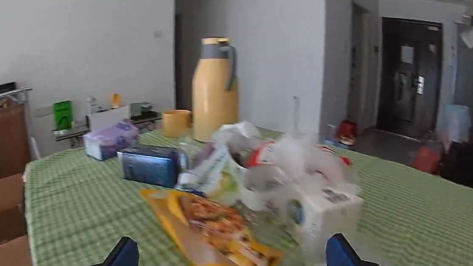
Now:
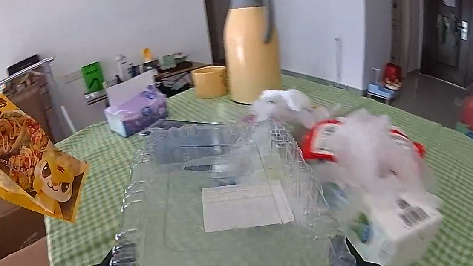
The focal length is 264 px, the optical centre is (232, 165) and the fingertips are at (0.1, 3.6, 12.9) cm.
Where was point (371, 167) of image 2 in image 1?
[300, 167]
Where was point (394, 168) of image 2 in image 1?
[320, 169]
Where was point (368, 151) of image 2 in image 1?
[298, 157]
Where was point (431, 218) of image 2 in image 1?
[351, 200]
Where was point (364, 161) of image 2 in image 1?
[295, 163]
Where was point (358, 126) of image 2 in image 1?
[291, 141]
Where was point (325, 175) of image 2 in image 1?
[266, 176]
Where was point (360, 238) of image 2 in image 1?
[296, 221]
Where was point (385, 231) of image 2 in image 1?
[313, 208]
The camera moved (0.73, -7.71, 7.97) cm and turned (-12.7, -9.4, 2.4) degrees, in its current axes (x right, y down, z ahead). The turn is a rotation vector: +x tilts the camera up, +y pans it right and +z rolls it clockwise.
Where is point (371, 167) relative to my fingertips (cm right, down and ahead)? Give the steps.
In image 1: (300, 167)
Lens distortion: large, but it has little effect on this depth
Without the rotation = (300, 167) rotated by (12.7, 9.4, -2.4) degrees = (350, 102)
Shift in y = 102 - 167 = -65 px
Pixels from centre = 102 - 165 = -63 px
Depth = (focal length * move down - pixels from centre * move ahead) / shift = (264 * (-7.71) - (-63) * 7.97) / (-65) = (-2035.44 - (-502.11)) / (-65) = -1533.33 / (-65) = 23.6 cm
Right of the camera ≈ 13.7 cm
Down from the camera ≈ 0.2 cm
From the fingertips = (right, down, depth) - fingertips = (13.7, 0.2, 23.6) - (0.1, 3.6, 12.9) = (13.6, -3.4, 10.7) cm
Between the fingers? no
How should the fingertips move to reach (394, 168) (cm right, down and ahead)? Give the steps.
In image 1: (320, 169)
Lens distortion: large, but it has little effect on this depth
Without the rotation = (320, 169) rotated by (12.7, 9.4, -2.4) degrees = (373, 103)
Shift in y = 103 - 168 = -65 px
Pixels from centre = 103 - 165 = -62 px
Depth = (focal length * move down - pixels from centre * move ahead) / shift = (264 * (-7.71) - (-62) * 7.97) / (-65) = (-2035.44 - (-494.14)) / (-65) = -1541.3 / (-65) = 23.7 cm
Right of the camera ≈ 16.8 cm
Down from the camera ≈ 0.3 cm
From the fingertips = (right, down, depth) - fingertips = (16.8, 0.3, 23.7) - (0.1, 3.6, 12.9) = (16.7, -3.3, 10.8) cm
Between the fingers? no
